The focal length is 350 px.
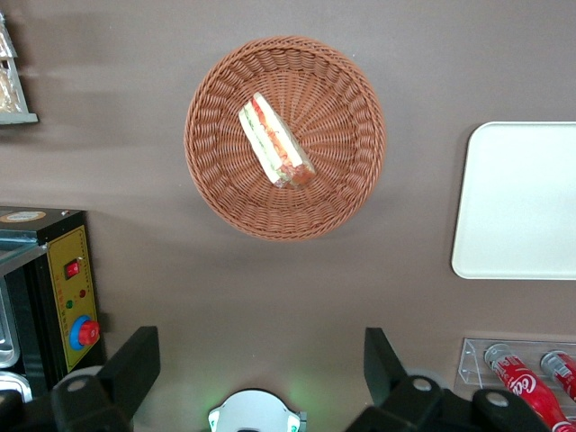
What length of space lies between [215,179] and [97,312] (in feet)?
1.20

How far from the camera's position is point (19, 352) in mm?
529

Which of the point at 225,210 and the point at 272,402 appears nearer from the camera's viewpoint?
the point at 225,210

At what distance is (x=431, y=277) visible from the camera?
621 millimetres

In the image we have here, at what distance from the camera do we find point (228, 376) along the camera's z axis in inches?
27.60

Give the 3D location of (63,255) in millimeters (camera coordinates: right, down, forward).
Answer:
(-363, 55, 555)

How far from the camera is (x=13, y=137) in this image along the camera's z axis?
0.57 m

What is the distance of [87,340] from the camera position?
2.011 ft

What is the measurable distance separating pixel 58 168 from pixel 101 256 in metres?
0.17

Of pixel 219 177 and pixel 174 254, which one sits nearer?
pixel 219 177

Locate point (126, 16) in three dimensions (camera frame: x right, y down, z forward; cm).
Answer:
(-24.4, -30.4, 51.7)

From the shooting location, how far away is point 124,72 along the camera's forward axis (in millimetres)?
540

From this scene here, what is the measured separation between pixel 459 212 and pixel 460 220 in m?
0.01

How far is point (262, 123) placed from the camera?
1.589 ft

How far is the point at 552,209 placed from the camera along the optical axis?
57.5 centimetres

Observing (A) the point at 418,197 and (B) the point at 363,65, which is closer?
(B) the point at 363,65

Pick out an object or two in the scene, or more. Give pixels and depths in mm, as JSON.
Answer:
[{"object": "black control box", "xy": [54, 297], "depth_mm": 538}]

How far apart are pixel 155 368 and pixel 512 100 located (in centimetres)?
60.6
